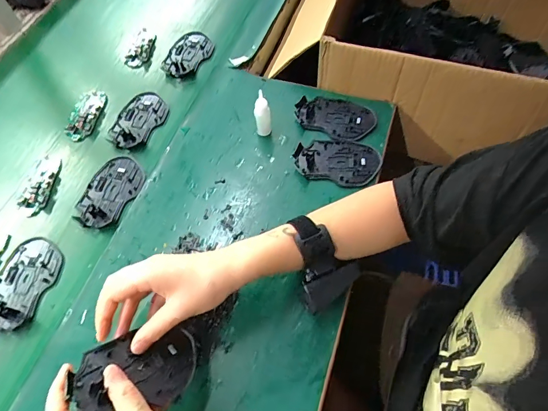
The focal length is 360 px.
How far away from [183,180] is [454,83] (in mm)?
399

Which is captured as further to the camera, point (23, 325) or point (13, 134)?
point (13, 134)

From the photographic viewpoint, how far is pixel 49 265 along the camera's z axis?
45.6cm

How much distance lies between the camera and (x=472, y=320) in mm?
322

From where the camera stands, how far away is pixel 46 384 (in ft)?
1.267

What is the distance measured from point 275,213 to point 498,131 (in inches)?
14.41

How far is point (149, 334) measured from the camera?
1.095 feet

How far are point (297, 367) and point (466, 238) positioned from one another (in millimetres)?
216

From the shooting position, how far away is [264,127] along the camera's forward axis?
52.1cm

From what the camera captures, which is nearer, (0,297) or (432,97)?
(0,297)

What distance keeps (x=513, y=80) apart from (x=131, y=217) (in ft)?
1.748

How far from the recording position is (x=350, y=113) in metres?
0.548

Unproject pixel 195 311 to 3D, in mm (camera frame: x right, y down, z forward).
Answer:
(-73, 98, 339)

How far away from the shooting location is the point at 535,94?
486 millimetres

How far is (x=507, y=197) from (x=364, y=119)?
276 mm

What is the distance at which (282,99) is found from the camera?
1.816ft

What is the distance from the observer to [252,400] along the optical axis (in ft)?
1.215

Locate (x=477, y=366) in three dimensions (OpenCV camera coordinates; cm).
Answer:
(16.8, 13.3, 30.1)

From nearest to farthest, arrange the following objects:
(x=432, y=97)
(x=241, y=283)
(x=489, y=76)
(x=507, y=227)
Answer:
(x=507, y=227) < (x=241, y=283) < (x=489, y=76) < (x=432, y=97)

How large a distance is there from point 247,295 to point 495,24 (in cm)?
81.8

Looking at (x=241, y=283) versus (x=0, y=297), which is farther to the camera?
(x=0, y=297)

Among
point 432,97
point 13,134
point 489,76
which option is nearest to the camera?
point 489,76

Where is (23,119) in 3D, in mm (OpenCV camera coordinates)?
(-494, -170, 721)
